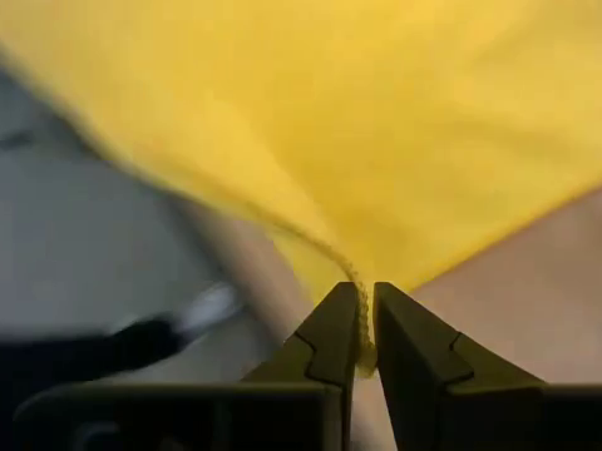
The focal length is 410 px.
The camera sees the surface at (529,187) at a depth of 21.3cm.
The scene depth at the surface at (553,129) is 20.9cm.
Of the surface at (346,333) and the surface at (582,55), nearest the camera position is the surface at (346,333).
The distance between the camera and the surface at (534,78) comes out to 21.6cm.
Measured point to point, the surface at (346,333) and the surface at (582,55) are 22.4cm apart.
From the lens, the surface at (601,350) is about 19.6cm away.
